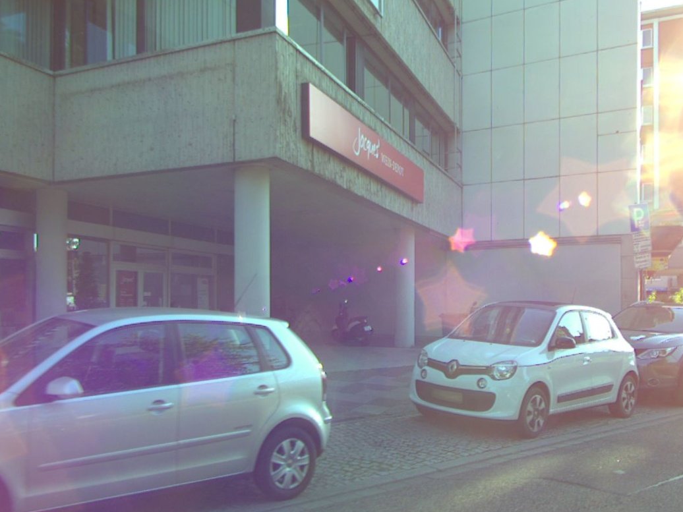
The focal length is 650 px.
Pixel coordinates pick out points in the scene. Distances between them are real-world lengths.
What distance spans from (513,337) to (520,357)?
567 mm

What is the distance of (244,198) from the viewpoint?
11.0m

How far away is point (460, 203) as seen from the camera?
78.5 ft

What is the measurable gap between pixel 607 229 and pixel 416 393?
52.1 ft

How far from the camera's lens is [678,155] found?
166ft

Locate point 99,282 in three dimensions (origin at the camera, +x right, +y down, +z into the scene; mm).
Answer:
(-5714, 589, 15026)

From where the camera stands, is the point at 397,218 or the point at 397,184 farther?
the point at 397,218

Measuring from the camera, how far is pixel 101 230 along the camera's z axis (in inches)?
585

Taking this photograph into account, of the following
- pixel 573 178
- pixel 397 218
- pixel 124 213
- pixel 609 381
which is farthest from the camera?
pixel 573 178

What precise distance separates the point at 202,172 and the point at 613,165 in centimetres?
1546

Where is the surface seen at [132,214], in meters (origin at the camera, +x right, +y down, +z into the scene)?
(-5.28, -1.02, 16.18)

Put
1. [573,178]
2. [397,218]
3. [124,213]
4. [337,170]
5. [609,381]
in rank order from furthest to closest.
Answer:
[573,178] → [397,218] → [124,213] → [337,170] → [609,381]

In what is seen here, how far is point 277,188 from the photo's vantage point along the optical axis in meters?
13.5

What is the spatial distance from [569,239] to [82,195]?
15699 millimetres

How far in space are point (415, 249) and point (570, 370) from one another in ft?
38.7

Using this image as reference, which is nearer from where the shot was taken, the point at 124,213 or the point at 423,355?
the point at 423,355

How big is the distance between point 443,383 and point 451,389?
5.7 inches

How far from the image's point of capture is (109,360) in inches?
220

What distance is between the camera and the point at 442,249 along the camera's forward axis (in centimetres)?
2443

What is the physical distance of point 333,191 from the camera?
14.0 m

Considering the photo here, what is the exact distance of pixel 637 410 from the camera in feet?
31.9

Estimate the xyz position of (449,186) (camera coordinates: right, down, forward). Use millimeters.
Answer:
(3562, -2216, 22332)

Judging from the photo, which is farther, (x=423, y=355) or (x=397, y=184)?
(x=397, y=184)
